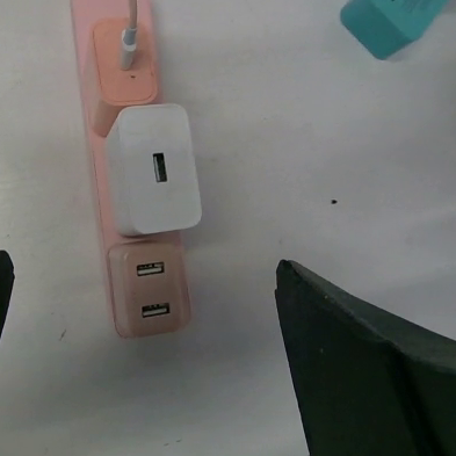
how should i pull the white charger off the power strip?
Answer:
grip its sides and pull straight out
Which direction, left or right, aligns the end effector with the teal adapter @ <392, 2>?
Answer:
Right, I think.
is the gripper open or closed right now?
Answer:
the gripper is open.
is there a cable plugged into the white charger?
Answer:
no, its usb port is empty.
